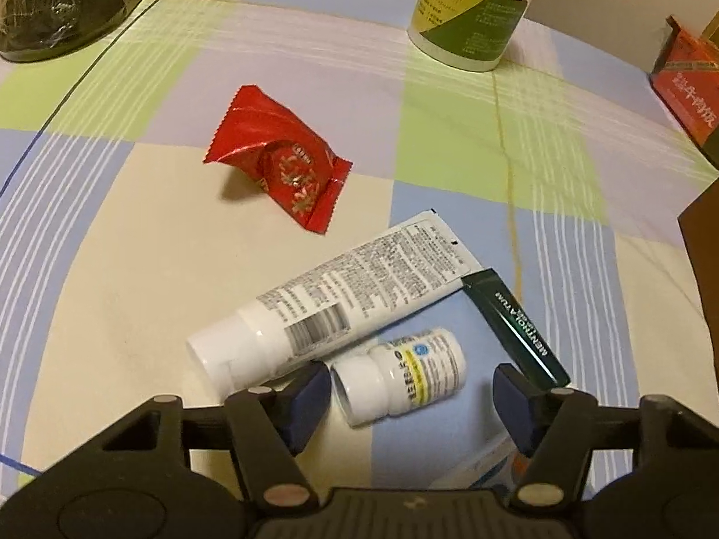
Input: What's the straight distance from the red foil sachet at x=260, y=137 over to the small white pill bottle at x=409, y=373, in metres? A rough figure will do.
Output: About 0.12 metres.
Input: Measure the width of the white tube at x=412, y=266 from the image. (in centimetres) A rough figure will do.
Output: About 3 centimetres.
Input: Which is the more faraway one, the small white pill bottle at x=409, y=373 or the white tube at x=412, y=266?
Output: The white tube.
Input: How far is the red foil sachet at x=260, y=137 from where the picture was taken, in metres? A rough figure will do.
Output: About 0.17 metres.
